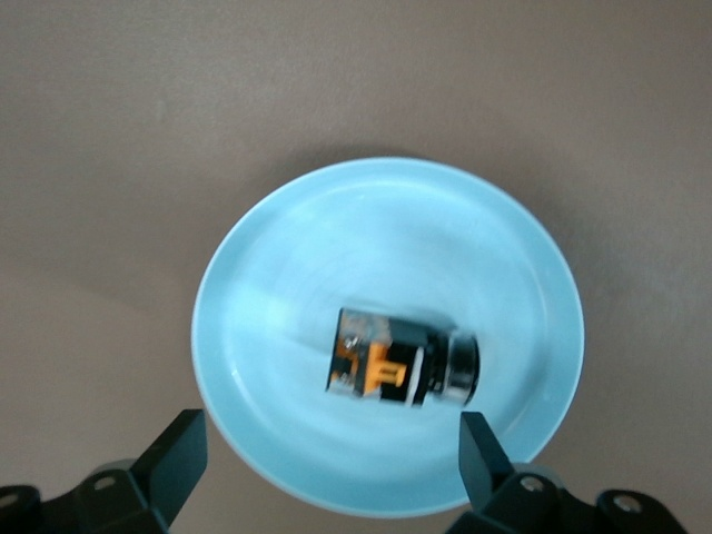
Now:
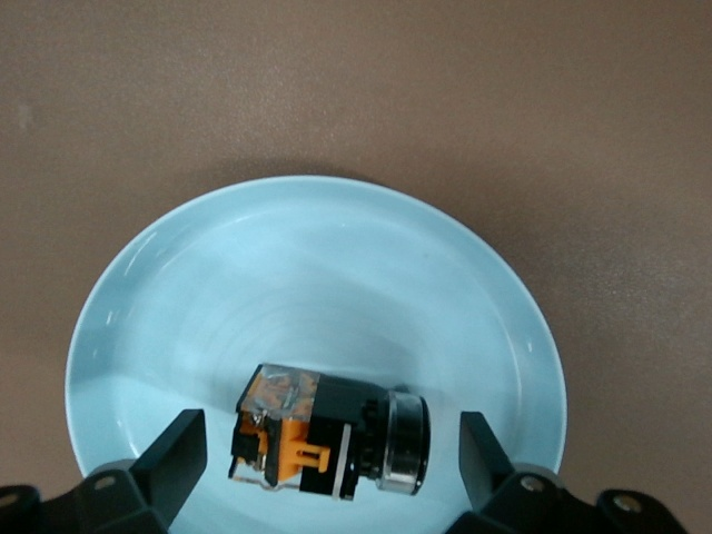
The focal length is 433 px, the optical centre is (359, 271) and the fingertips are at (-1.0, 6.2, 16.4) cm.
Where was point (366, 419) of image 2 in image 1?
[433, 345]
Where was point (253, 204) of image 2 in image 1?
[341, 181]
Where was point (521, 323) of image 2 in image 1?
[551, 276]
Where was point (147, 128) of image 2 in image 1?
[257, 119]
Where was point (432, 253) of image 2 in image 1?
[480, 219]
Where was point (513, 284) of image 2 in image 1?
[546, 243]
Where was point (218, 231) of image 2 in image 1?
[309, 204]
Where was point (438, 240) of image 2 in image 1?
[487, 209]
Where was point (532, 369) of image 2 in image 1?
[558, 312]
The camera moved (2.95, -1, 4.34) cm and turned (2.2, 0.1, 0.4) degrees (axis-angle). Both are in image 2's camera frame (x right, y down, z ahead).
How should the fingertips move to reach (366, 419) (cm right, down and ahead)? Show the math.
In image 1: (433, 345)
Lens distortion: small
Corrected for the turn = (433, 345) rotated by (-2.2, -0.1, -0.4) degrees = (433, 362)
Parallax in x = 433 − 366 = 67 px
Pixels from centre = 433 − 359 = 74 px
Depth = (focal length × move right − pixels from centre × move ahead) ÷ parallax = (433 × 2.95 − 74 × 4.34) ÷ 67 = (1277.35 − 321.16) ÷ 67 = 956.19 ÷ 67 = 14.3 cm
Right of the camera = (x − centre x) × depth ÷ focal length = (366 − 359) × 14.3 ÷ 433 = 0.2 cm
Down from the camera = (y − centre y) × depth ÷ focal length = (419 − 271) × 14.3 ÷ 433 = 4.9 cm
From the fingertips = (right, down, depth) − fingertips = (0.2, 4.9, 14.3) − (-1.0, 6.2, 16.4) = (1.2, -1.3, -2.1) cm
Between the fingers? maybe
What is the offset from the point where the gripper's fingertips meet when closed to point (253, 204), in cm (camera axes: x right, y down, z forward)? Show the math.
In image 1: (341, 181)
Lens distortion: small
Corrected for the turn = (341, 181) rotated by (-2.2, -0.1, -0.4) degrees = (340, 198)
Parallax in x = 340 − 253 = 87 px
Pixels from centre = 340 − 359 = -19 px
Depth = (focal length × move right − pixels from centre × move ahead) ÷ parallax = (433 × 2.95 − (-19) × 4.34) ÷ 87 = (1277.35 − (-82.46)) ÷ 87 = 1359.81 ÷ 87 = 15.6 cm
Right of the camera = (x − centre x) × depth ÷ focal length = (253 − 359) × 15.6 ÷ 433 = -3.8 cm
Down from the camera = (y − centre y) × depth ÷ focal length = (204 − 271) × 15.6 ÷ 433 = -2.4 cm
From the fingertips = (right, down, depth) − fingertips = (-3.8, -2.4, 15.6) − (-1.0, 6.2, 16.4) = (-2.8, -8.6, -0.8) cm
Between the fingers? no
